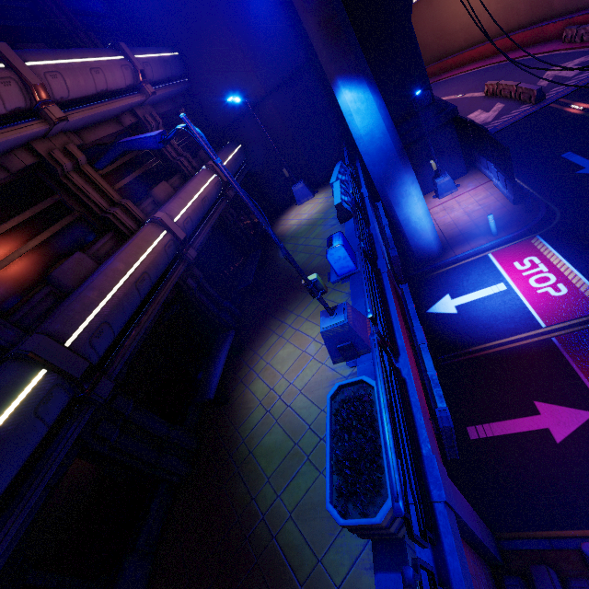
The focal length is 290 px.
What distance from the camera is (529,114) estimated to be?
1852cm

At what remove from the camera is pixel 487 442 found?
822cm

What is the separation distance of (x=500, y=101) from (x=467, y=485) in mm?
26467

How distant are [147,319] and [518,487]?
10.2 meters

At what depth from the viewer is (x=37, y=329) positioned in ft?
18.6

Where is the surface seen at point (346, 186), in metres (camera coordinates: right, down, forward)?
(2.57, -5.35, 14.57)

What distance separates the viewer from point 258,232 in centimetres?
1653

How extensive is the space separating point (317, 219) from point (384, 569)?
1245cm

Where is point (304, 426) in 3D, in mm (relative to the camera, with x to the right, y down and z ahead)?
(213, 2906, 6480)

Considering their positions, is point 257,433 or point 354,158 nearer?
point 257,433

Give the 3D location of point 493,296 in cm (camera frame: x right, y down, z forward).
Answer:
(758, 9, 1121)

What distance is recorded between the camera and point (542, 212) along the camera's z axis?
490 inches

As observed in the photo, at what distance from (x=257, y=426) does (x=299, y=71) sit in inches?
667

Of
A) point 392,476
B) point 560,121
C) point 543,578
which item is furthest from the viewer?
point 560,121

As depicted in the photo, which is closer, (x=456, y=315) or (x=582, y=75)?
(x=456, y=315)

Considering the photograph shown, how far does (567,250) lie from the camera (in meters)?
10.8

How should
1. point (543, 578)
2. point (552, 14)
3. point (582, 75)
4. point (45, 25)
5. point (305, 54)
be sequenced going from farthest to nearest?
1. point (552, 14)
2. point (582, 75)
3. point (305, 54)
4. point (45, 25)
5. point (543, 578)

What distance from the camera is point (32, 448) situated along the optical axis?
477cm

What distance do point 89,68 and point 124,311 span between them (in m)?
7.55

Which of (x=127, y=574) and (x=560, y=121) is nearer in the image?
(x=127, y=574)

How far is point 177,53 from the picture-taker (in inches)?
550

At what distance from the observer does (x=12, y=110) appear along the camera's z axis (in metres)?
6.64

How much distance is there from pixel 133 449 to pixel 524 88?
94.6 feet
